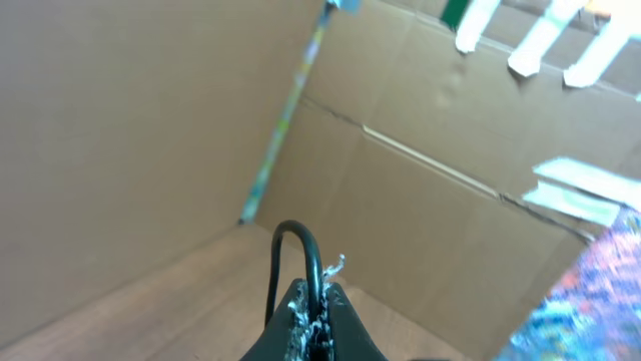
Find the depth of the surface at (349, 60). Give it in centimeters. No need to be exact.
I'd estimate 88 cm.
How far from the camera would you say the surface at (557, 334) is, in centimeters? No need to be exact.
Around 83 cm.
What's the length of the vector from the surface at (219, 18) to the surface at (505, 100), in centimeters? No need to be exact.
About 65 cm apart.
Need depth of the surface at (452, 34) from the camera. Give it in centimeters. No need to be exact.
The camera is 78 cm from the surface at (452, 34).
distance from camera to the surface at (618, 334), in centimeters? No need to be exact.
I'd say 78 cm.
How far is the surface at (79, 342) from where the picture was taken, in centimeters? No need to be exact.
Somewhere near 55 cm.
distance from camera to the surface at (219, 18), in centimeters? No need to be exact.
Around 57 cm.
